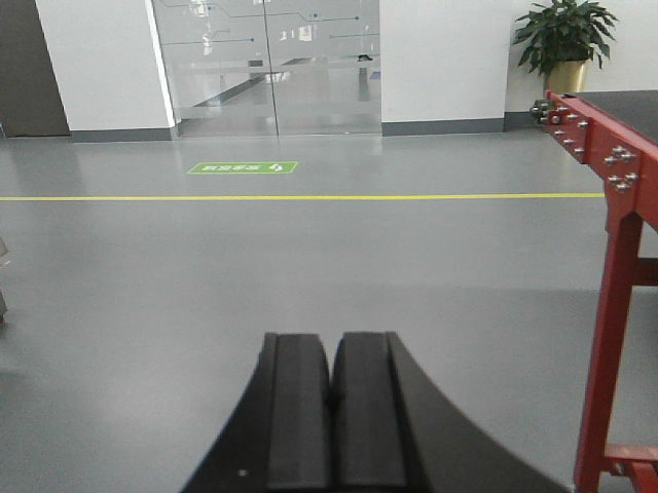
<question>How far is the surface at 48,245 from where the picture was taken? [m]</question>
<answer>Approx. 2.584 meters.</answer>
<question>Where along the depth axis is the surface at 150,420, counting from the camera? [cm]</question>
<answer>Approx. 141.8 centimeters.</answer>
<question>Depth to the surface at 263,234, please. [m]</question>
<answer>Approx. 2.555 meters.</answer>
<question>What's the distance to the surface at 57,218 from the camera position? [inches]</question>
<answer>Approx. 116.2 inches.</answer>
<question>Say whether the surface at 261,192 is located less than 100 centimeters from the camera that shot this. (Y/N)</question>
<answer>N.</answer>
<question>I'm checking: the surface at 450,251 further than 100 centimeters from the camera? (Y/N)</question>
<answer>Y.</answer>
